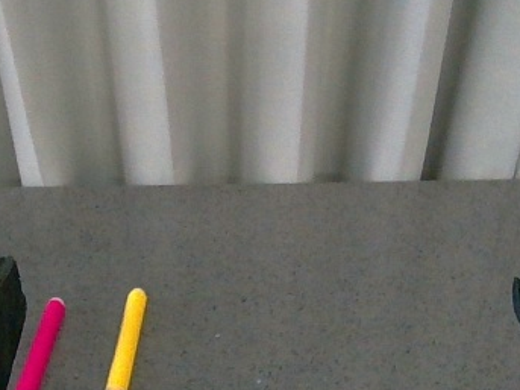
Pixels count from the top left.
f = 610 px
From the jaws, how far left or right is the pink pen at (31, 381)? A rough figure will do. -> Should be 14 cm left.
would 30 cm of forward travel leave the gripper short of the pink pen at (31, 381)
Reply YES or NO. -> NO.
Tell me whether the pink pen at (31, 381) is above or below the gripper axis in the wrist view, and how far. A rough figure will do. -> 29 cm down relative to the gripper axis.
